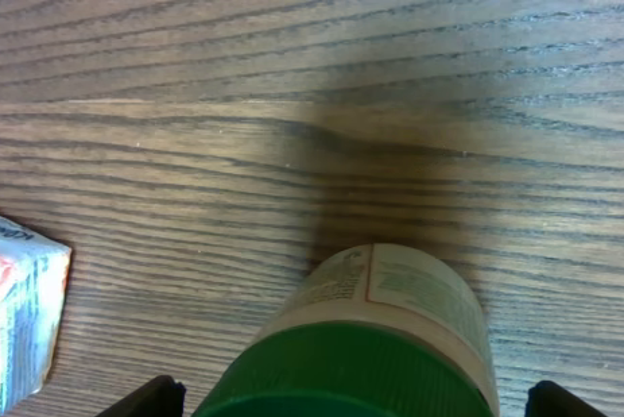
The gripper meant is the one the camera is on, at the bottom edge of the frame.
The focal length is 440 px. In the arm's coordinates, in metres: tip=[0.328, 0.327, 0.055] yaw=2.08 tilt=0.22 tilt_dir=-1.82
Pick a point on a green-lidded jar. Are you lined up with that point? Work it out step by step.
Green-lidded jar: at (353, 402)
Where the gripper would land: (395, 293)
Offset right in the image ≈ 0.002 m
Offset up in the image ≈ 0.017 m, ignoring height (the point only appears below the landing spot because of the viewpoint)
Image right, in the arm's axes = (cos(yaw), sin(yaw)) = (cos(2.08), sin(2.08)) = (-0.487, 0.873)
Image up, in the arm's axes = (-sin(yaw), cos(yaw)) = (-0.873, -0.487)
Move = offset right * image right + offset up * image up = 0.002 * (-0.487, 0.873) + 0.017 * (-0.873, -0.487) = (-0.016, -0.007) m
Goal = tip + move = (0.328, 0.327) + (-0.016, -0.007) = (0.312, 0.320) m
Distance to move = sqrt((-0.016)^2 + (-0.007)^2) = 0.017 m
Lined up (within 0.02 m)? 0.017 < 0.02, so yes
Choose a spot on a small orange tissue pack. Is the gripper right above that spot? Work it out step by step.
Small orange tissue pack: at (3, 265)
Where the gripper would land: (395, 293)
Offset right in the image ≈ -0.135 m
Offset up in the image ≈ 0.010 m
Image right, in the arm's axes = (cos(yaw), sin(yaw)) = (cos(2.08), sin(2.08)) = (-0.487, 0.873)
Image up, in the arm's axes = (-sin(yaw), cos(yaw)) = (-0.873, -0.487)
Move = offset right * image right + offset up * image up = -0.135 * (-0.487, 0.873) + 0.010 * (-0.873, -0.487) = (0.057, -0.123) m
Goal = tip + move = (0.328, 0.327) + (0.057, -0.123) = (0.385, 0.204) m
Distance to move = sqrt(0.057^2 + (-0.123)^2) = 0.136 m
Lined up (within 0.02 m)? 0.136 >= 0.02, so no
